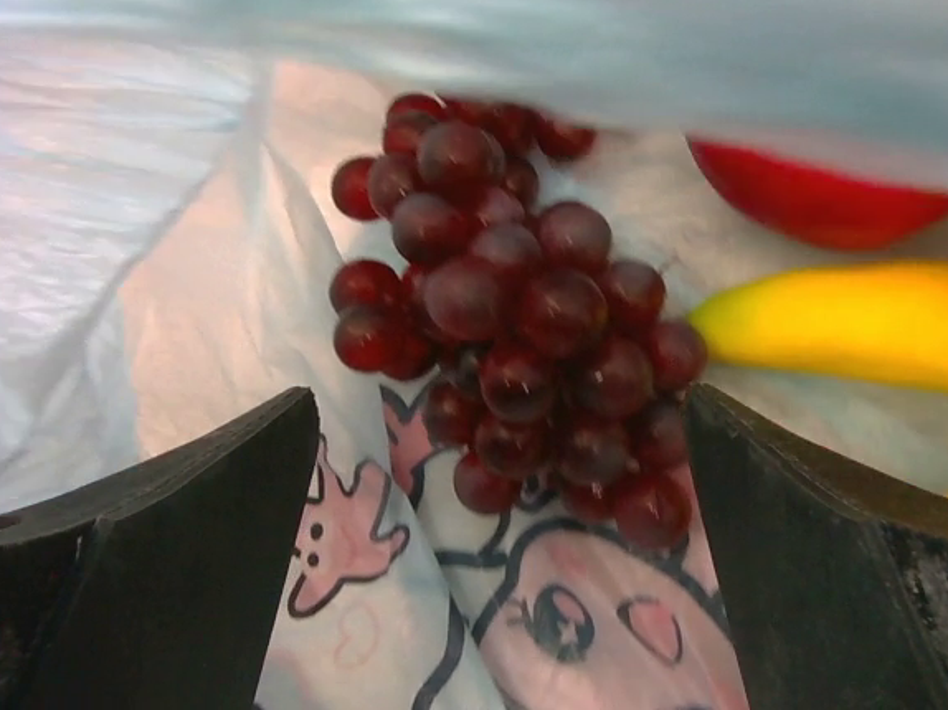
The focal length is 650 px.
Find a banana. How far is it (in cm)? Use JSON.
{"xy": [900, 322], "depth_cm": 15.0}
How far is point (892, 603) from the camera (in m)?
0.065
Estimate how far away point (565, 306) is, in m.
0.150
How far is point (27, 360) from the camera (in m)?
0.316
